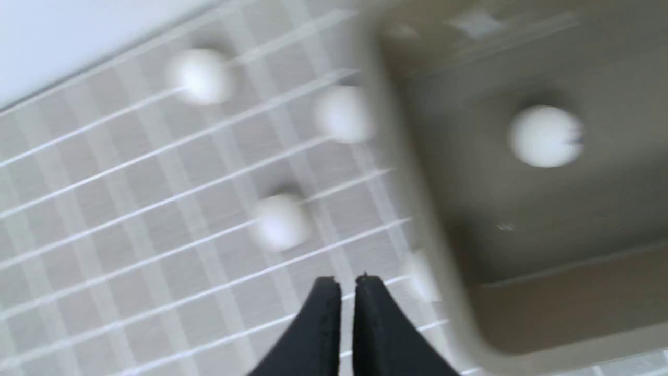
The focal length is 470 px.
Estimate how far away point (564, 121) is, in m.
0.316
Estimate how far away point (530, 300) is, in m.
0.304
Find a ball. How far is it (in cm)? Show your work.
Pixel: (546, 128)
Edge pixels: (509, 136), (581, 136)
Span in the image = 581 − 509 = 72 px
Real span ≈ 4.8 cm
Depth = focal length × real span ÷ span in the image = 470 × 4.8 ÷ 72 = 31.3 cm
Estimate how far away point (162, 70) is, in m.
0.363
